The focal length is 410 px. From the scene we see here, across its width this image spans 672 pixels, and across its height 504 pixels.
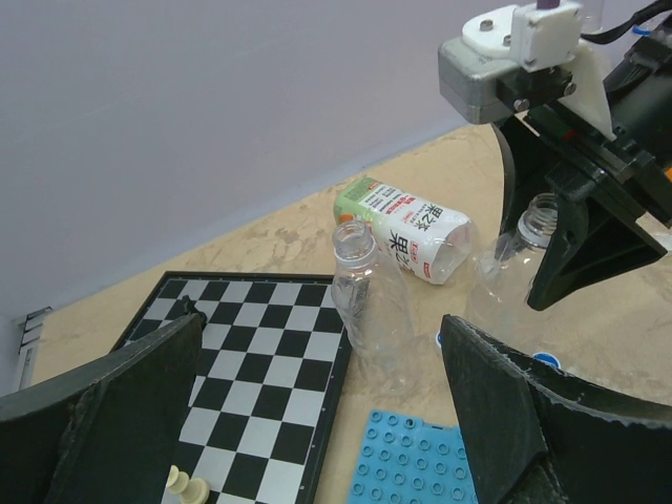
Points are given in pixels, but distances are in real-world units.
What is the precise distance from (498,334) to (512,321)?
0.048 feet

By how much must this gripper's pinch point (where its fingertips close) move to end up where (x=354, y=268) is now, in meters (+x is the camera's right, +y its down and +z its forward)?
(0.016, -0.015, 0.143)

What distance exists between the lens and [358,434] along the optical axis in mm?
391

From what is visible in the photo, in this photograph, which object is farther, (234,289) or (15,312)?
(15,312)

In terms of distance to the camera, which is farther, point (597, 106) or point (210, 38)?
point (210, 38)

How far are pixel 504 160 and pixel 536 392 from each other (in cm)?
20.1

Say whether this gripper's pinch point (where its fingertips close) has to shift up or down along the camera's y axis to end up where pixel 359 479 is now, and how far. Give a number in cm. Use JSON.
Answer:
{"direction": "down", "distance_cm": 16.6}

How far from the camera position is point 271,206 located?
70.3cm

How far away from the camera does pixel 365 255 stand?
28.8 centimetres

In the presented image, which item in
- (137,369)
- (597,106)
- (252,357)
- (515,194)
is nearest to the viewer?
(137,369)

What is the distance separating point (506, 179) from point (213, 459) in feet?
1.163

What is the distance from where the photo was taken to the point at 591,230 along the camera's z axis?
0.659 feet

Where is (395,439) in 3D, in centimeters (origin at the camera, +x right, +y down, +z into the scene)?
(4.7, 16.4, 36.3)

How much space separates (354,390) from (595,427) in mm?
385

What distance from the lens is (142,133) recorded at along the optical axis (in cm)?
57.6

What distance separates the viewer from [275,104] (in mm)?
626

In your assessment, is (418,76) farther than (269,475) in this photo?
Yes

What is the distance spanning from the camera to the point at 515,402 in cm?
8.6

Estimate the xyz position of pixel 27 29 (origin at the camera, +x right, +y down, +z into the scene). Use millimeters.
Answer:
(-364, -260, 469)

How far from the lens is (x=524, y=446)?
0.269 ft

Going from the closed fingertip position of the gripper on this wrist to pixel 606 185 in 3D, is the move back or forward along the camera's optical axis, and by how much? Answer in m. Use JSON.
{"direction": "forward", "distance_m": 0.027}

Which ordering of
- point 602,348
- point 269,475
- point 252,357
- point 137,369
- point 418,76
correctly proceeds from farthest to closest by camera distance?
point 418,76 > point 252,357 > point 602,348 > point 269,475 > point 137,369

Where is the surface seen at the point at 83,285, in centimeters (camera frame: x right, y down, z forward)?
(-42.4, 4.9, 66.3)

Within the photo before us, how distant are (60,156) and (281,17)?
1.179 feet

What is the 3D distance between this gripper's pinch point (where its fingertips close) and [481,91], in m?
0.109

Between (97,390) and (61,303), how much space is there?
0.706m

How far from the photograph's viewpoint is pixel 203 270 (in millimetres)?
624
